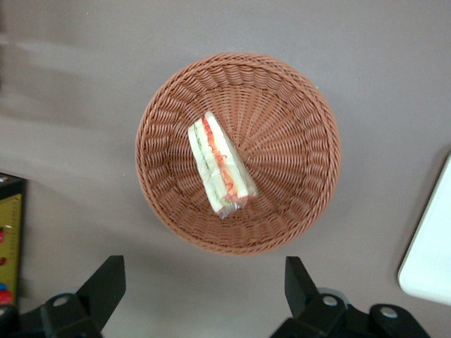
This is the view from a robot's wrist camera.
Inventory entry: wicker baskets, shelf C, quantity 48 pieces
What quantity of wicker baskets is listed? The listed quantity is 48 pieces.
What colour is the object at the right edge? White
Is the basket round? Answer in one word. Yes
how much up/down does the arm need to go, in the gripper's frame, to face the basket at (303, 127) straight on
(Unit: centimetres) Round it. 8 cm up
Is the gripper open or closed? The gripper is open.
